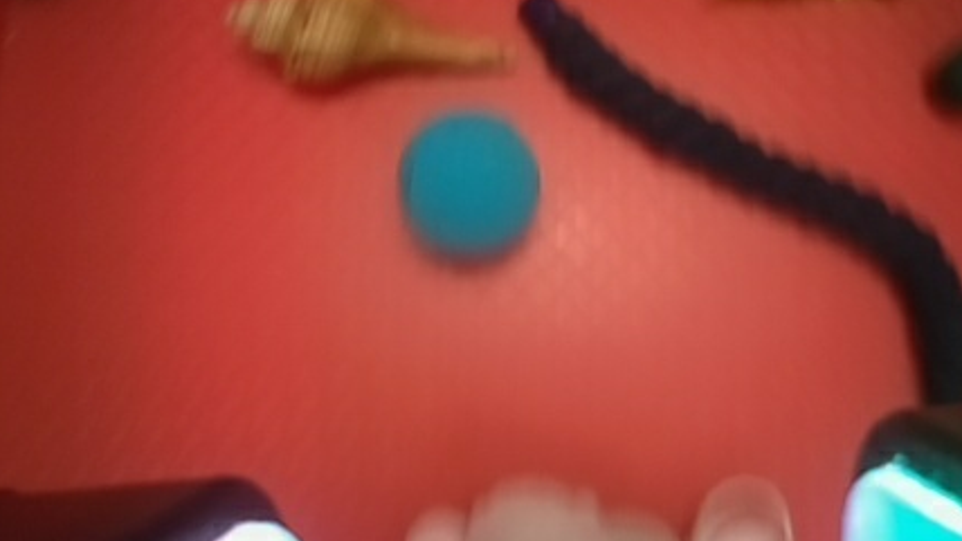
From the image, the width of the blue ball is estimated at four centimetres.
